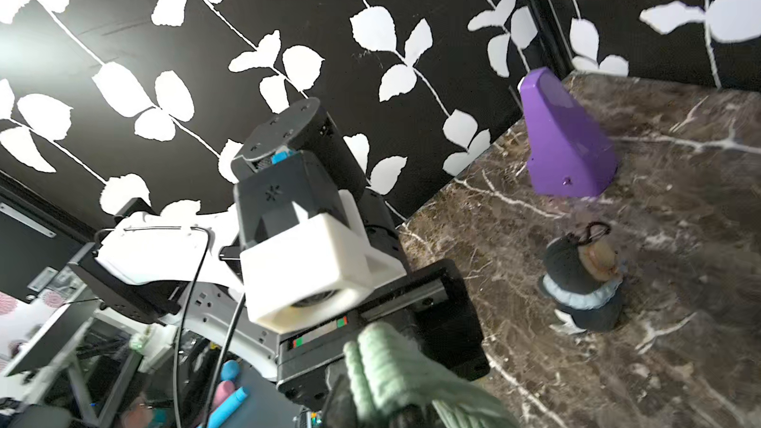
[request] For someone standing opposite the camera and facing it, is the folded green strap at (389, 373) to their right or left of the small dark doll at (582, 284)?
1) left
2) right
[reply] 2)
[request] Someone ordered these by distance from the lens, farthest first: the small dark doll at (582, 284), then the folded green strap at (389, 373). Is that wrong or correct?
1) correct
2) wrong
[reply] 1)
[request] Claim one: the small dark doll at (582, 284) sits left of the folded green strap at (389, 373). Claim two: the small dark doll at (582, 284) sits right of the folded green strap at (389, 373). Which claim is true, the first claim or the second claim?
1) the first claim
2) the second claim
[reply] 2)
